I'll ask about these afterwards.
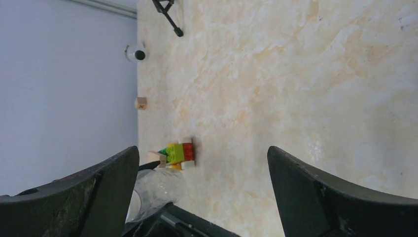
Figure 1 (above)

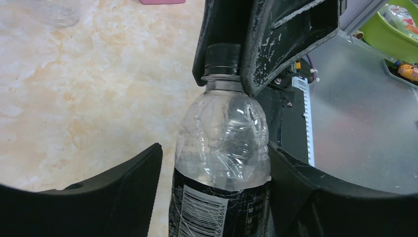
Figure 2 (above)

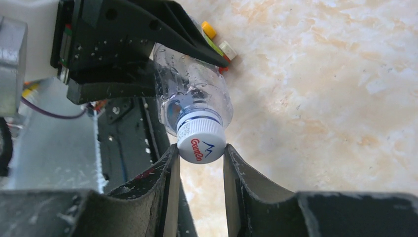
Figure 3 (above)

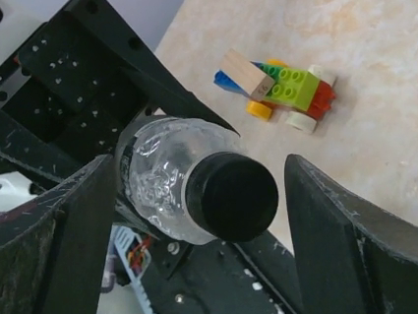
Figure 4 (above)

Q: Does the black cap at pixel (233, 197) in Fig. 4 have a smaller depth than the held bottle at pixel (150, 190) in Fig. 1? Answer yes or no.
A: yes
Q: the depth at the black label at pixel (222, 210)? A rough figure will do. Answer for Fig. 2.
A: about 96 millimetres
